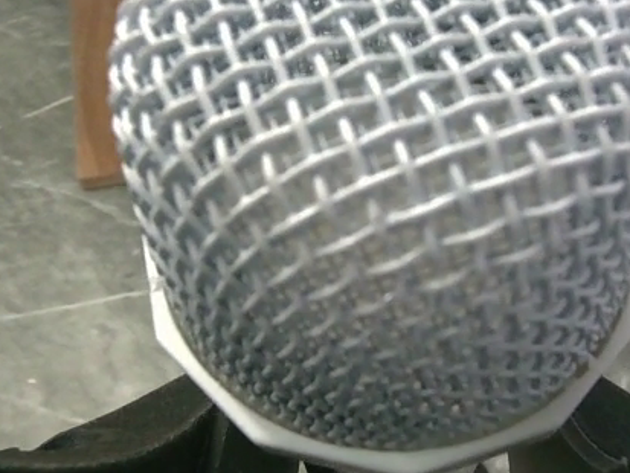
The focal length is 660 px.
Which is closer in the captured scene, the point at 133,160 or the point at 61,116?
the point at 133,160

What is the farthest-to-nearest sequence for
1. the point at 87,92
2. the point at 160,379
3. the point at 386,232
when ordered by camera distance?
1. the point at 87,92
2. the point at 160,379
3. the point at 386,232

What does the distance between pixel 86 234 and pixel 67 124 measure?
10.9 centimetres

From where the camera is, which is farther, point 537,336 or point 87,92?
point 87,92

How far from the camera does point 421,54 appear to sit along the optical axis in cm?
5.7

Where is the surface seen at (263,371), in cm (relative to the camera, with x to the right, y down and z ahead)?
(-0.5, 1.4, 6.8)

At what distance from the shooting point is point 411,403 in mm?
67

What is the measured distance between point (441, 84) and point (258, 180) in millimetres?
18

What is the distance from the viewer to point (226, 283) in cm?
6.3

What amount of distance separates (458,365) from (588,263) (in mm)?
16

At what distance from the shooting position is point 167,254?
6.7cm

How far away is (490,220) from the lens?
55 millimetres

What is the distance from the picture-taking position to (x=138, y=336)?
0.472 m

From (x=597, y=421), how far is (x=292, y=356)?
0.132 ft

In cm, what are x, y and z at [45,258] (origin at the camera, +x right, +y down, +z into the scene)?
(-18.7, 1.6, 50.6)

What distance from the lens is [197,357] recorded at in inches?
2.94

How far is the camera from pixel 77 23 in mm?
615

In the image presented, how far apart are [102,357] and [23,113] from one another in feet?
0.754

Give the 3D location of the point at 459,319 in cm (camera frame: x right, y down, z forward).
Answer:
(1.3, 0.8, 5.9)

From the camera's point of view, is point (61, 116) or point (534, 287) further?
point (61, 116)

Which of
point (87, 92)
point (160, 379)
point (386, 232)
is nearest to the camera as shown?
point (386, 232)

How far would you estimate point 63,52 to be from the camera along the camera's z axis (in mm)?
614

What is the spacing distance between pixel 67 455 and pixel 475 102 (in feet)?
0.173
